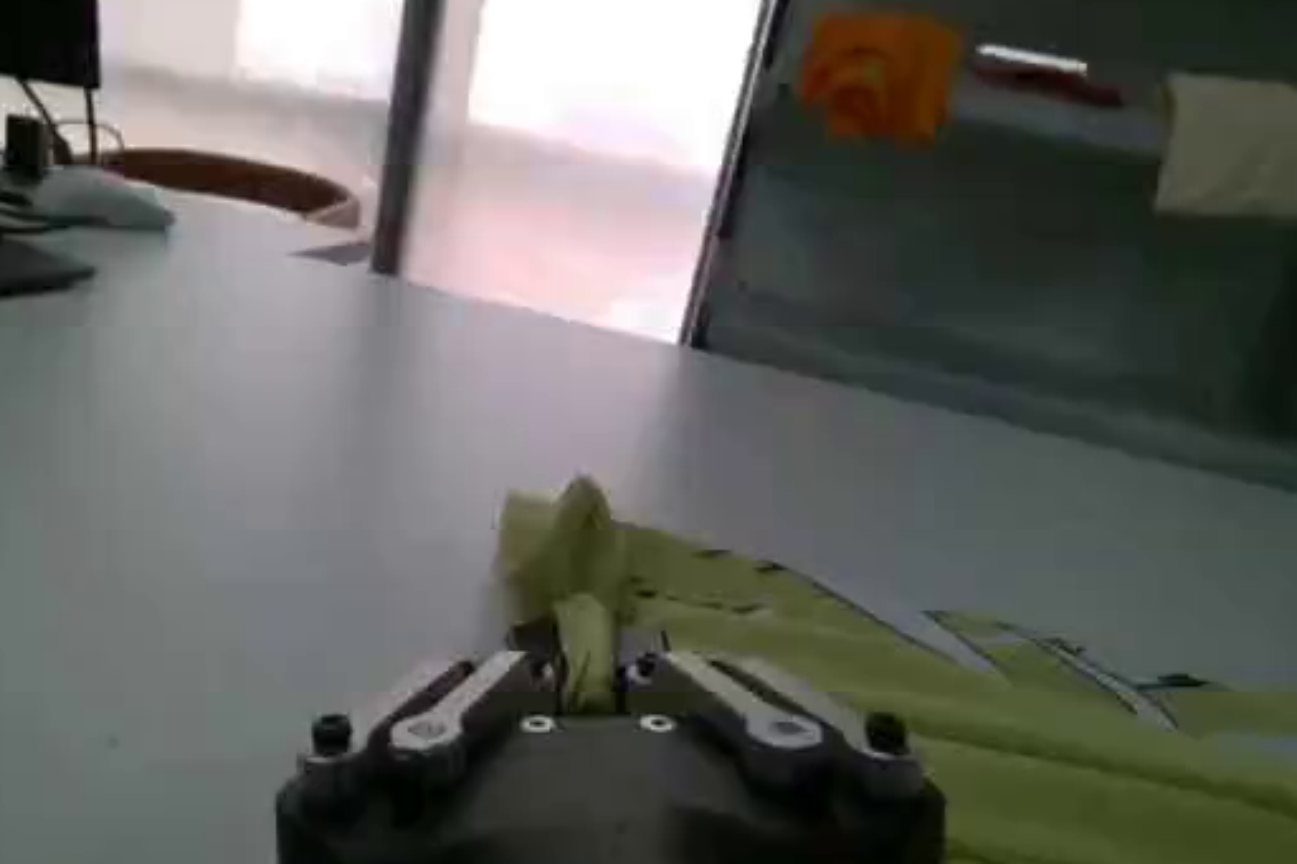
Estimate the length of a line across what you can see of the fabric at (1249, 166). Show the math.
Physical span ≈ 15.3 cm
Edge pixels: (1246, 216), (1256, 82)
Apparent span = √((1256 − 1246)² + (216 − 82)²) = 134 px
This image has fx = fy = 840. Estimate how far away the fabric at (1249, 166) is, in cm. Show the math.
Distance from the camera = focal length × physical span ÷ apparent span = 840 × 15.3 ÷ 134 = 95.9 cm
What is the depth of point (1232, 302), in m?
1.35
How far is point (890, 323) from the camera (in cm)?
142.5
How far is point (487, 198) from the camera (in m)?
1.78
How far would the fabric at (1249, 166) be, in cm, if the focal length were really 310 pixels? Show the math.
Distance from the camera = focal length × physical span ÷ apparent span = 310 × 15.3 ÷ 134 = 35.4 cm
